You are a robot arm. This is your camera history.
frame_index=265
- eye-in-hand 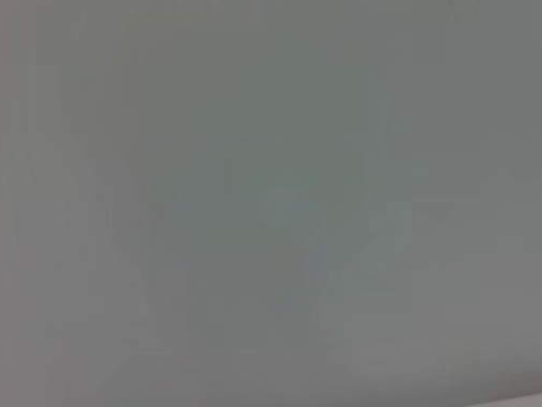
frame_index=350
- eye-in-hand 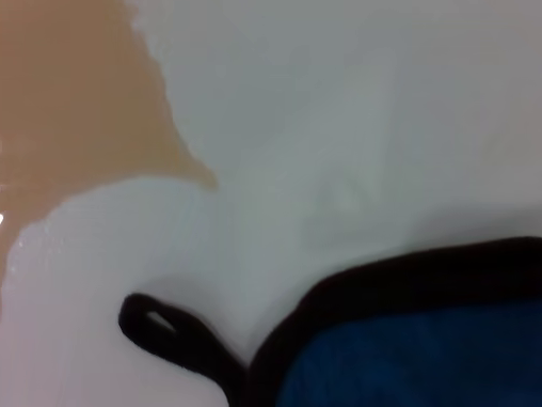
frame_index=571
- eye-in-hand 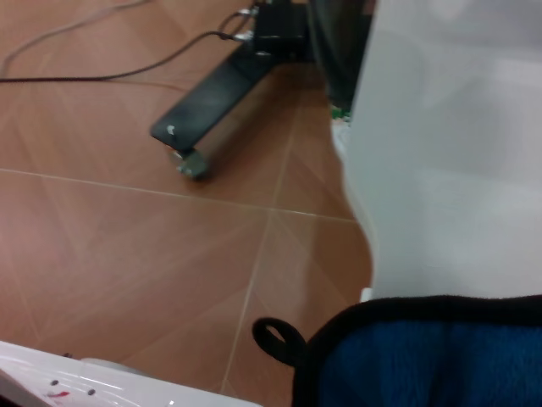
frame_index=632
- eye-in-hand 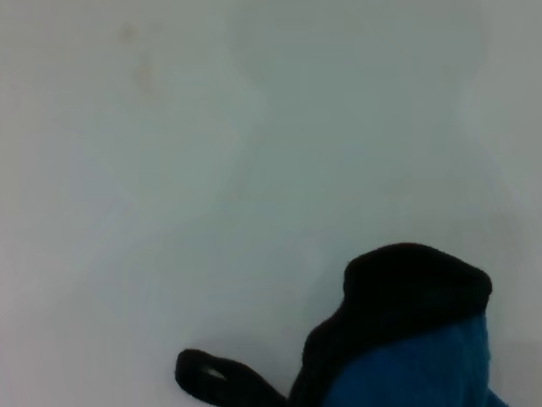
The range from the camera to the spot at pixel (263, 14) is 219 millimetres.
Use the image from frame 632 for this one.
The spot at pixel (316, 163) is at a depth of 217 millimetres.
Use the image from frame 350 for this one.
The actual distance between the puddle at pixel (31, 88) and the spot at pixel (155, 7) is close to 43 millimetres.
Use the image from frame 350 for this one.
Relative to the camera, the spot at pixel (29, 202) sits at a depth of 194 millimetres.
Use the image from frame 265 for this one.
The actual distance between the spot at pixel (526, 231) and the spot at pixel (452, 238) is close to 46 millimetres.
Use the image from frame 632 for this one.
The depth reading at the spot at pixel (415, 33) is 221 millimetres.
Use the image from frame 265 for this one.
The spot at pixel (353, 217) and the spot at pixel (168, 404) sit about 165 millimetres from each other.
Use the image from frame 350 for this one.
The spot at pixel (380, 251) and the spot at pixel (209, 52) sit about 78 millimetres from each other.
